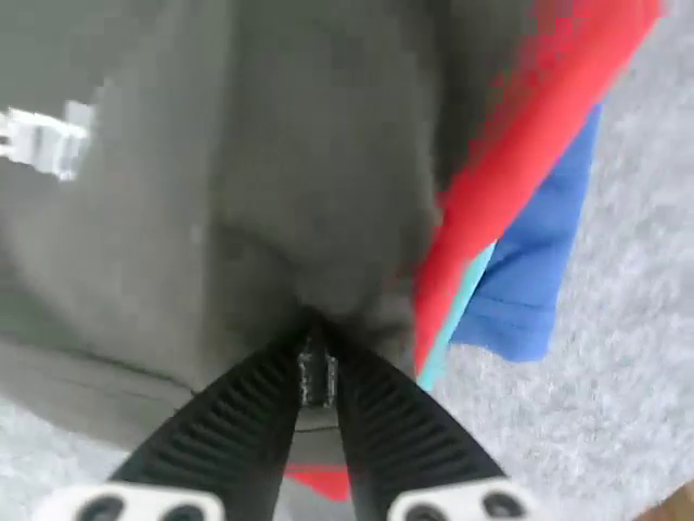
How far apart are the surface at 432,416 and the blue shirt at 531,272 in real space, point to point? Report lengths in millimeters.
65 millimeters

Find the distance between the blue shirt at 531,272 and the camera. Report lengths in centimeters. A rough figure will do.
14 centimeters

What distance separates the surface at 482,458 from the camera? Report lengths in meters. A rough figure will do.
0.09 meters

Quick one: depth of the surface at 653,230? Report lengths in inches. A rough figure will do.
7 inches

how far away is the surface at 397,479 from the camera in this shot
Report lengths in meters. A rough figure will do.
0.08 meters

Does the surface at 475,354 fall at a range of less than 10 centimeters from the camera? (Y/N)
N

